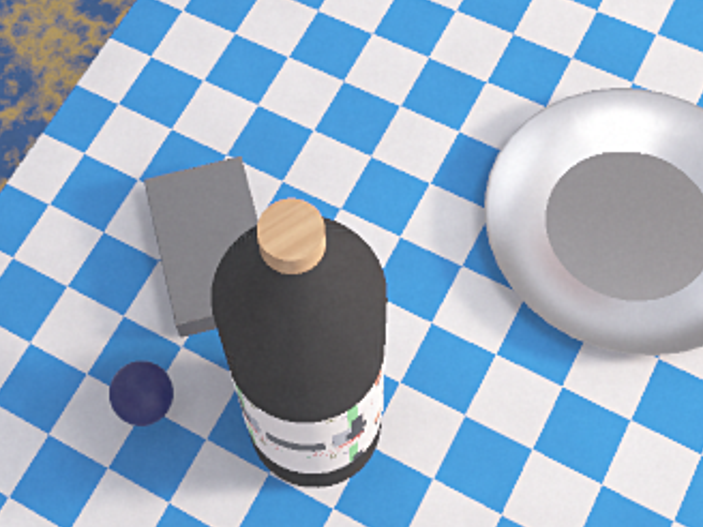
Operator: Roughly how far is the spot at (x=408, y=307) from the plate near (x=635, y=221) in the actual scene? (Unit: millimetres)
Robot: Approximately 171 mm.
Operator: The bottle near (x=305, y=341) and the plate near (x=635, y=221): which one is nearer to the camera?
Robot: It looks like the bottle is nearer.
Operator: What's the depth to the box near (x=198, y=232)? (Unit: millimetres)
Robot: The camera is 858 mm from the box near (x=198, y=232).
Operator: Say which is more distant from the camera: the ball near (x=140, y=393) or the spot at (x=20, y=118).
Robot: The spot at (x=20, y=118) is more distant.
Operator: The spot at (x=176, y=198) is how far from the camera? (Unit: millimetres)
Robot: 868 mm, roughly.
Operator: Am I right that the spot at (x=359, y=478) is closer to the camera than the spot at (x=16, y=82), or not? Write 1 for yes and 0 for no.
Robot: 1
